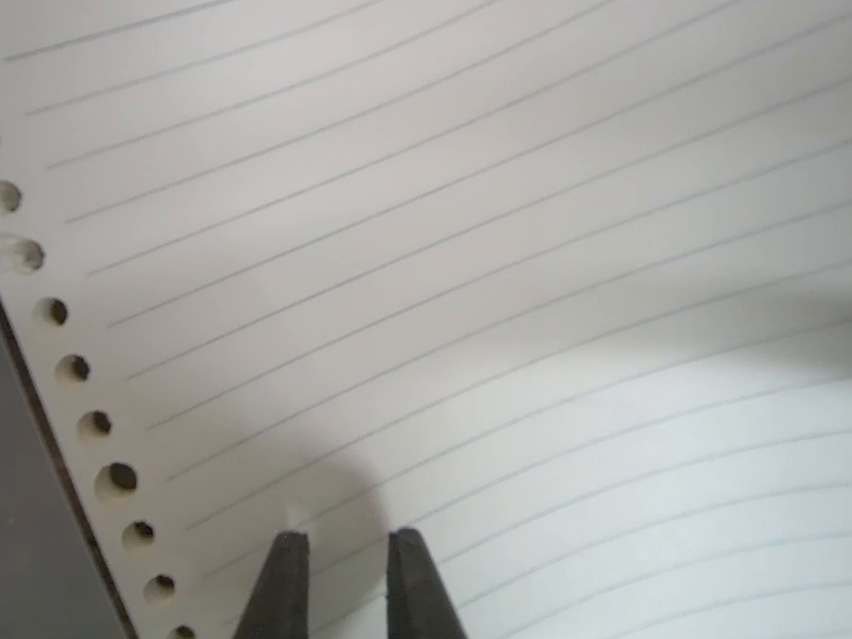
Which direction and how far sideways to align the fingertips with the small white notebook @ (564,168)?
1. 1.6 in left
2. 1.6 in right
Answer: 2
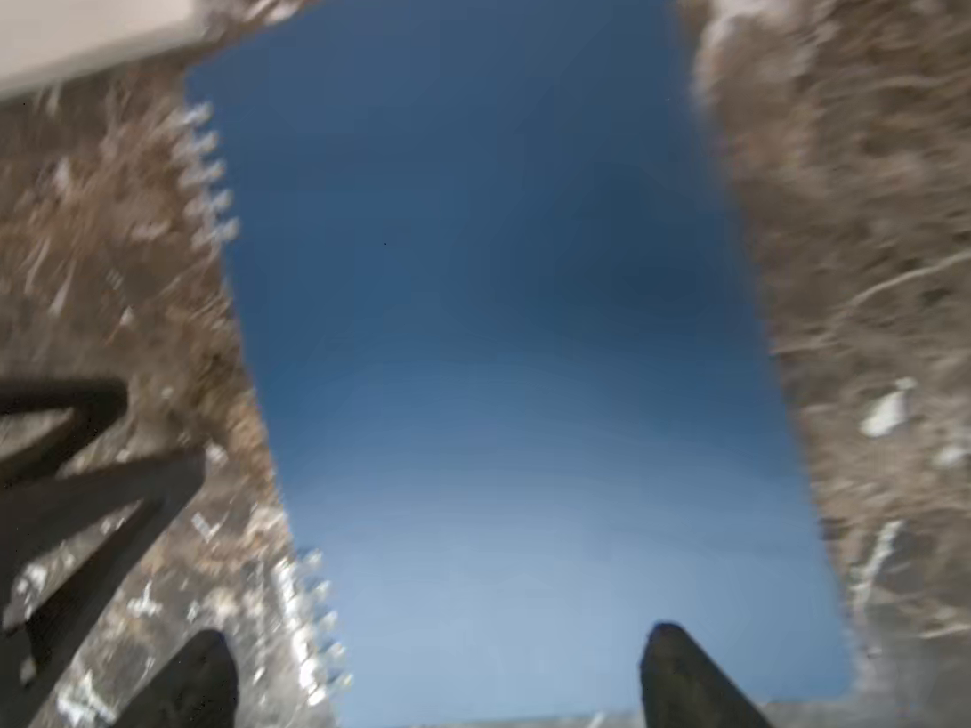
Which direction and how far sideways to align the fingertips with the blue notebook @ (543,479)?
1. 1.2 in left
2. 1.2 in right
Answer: 2
